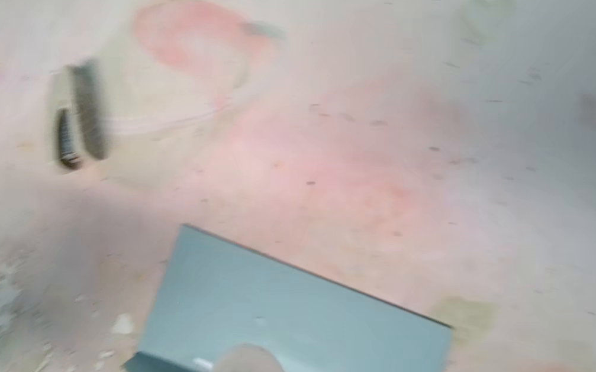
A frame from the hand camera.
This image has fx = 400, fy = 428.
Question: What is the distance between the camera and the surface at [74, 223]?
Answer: around 36.9 centimetres

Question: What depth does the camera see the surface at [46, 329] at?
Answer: around 34.7 centimetres

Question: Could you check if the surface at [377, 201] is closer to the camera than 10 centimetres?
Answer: no

